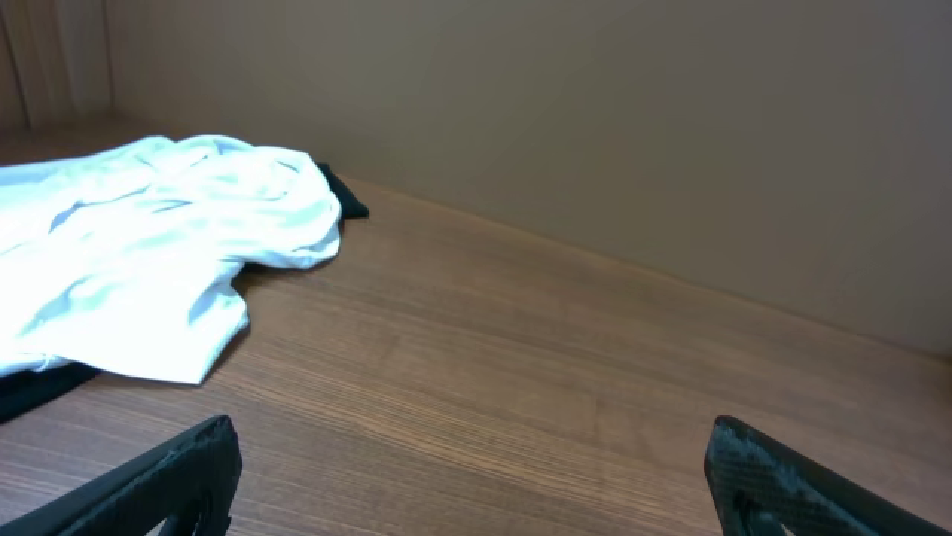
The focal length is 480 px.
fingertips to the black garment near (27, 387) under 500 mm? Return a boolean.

True

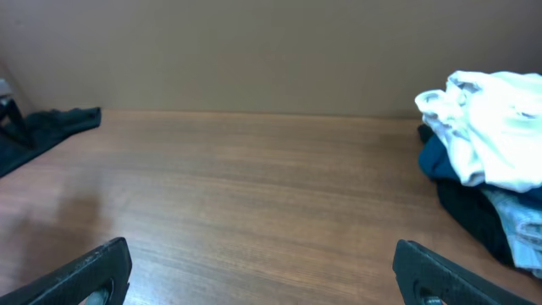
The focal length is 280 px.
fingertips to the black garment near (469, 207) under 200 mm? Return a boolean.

False

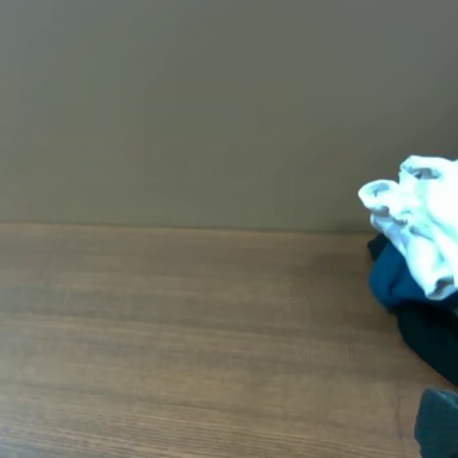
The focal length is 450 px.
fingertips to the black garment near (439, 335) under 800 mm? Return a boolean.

True

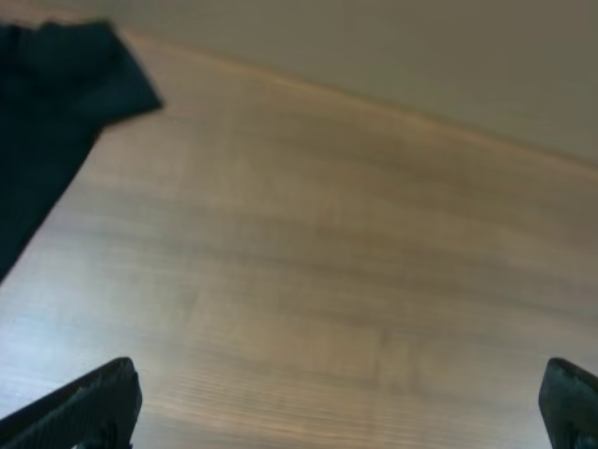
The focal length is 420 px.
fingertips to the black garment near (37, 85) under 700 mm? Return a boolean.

True

